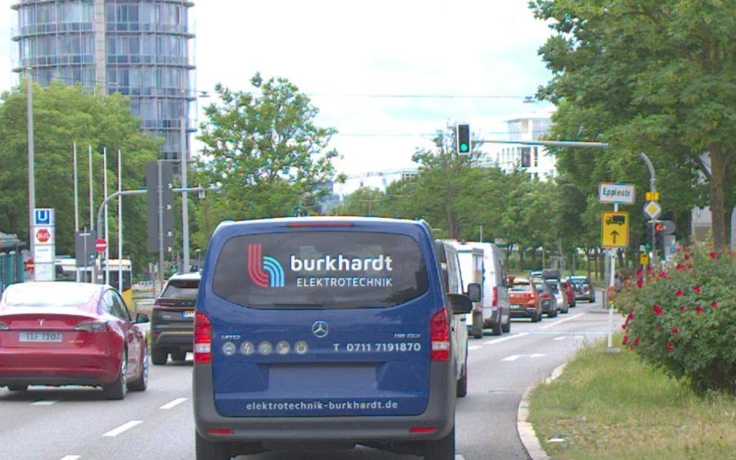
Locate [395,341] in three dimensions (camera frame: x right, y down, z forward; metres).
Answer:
(0.19, 0.76, 18.89)

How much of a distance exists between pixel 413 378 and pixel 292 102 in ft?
201

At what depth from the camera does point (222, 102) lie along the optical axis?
79.8 metres

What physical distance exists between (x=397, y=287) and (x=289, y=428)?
120cm

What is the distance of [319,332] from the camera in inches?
744

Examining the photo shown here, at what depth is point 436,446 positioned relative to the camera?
1974 cm

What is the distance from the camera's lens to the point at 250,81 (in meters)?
80.0

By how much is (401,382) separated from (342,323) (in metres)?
0.57

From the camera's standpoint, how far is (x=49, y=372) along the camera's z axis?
32.7 metres

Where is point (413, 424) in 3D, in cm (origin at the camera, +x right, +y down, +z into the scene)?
(31, 132, 1886)

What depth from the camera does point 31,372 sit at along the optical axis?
107 ft

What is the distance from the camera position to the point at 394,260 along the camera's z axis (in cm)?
1903

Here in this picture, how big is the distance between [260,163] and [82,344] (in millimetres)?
46865

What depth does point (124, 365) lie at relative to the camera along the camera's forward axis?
3257cm

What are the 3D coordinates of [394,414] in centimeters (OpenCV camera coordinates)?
(18, 125, 1888)

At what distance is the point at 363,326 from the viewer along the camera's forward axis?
18.9m

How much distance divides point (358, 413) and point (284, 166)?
2393 inches
